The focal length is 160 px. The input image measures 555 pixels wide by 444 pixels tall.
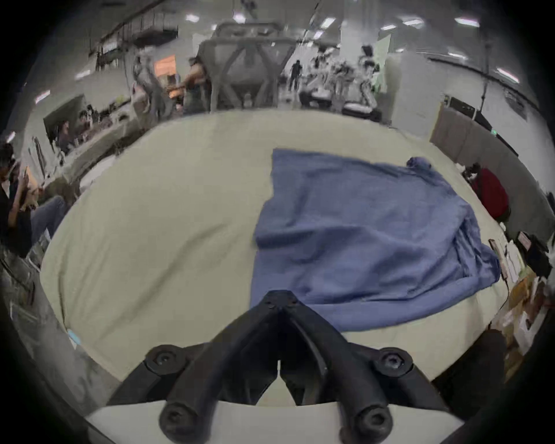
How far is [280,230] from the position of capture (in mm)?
224

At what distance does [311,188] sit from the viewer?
301mm

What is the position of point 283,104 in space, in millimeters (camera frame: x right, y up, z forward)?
(125, 2553, 2963)

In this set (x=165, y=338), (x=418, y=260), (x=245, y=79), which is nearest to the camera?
(x=165, y=338)

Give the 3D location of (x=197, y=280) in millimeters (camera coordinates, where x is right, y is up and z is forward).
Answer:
(-103, -75, 187)

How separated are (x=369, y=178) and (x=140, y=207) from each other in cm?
51.7

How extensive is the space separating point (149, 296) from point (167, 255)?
68 mm

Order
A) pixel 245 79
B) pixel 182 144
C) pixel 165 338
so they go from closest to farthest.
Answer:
1. pixel 165 338
2. pixel 182 144
3. pixel 245 79

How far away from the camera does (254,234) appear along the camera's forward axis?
0.740 ft

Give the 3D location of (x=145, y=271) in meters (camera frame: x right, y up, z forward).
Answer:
(-0.196, -0.073, 0.186)

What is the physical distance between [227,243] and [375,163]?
0.415 meters

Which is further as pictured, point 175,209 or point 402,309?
point 175,209

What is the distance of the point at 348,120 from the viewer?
0.709m

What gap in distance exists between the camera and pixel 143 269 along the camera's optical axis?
0.188 metres

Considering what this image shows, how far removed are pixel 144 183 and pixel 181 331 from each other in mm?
383

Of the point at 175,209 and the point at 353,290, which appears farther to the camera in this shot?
the point at 175,209

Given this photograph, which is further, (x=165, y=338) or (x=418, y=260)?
(x=418, y=260)

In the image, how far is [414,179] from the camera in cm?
35.5

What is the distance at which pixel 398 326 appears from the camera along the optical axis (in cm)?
14.6

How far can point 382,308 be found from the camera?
0.156 metres

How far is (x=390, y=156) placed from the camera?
0.446 meters

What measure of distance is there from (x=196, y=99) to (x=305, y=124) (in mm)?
1021

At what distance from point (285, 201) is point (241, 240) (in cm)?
10.1
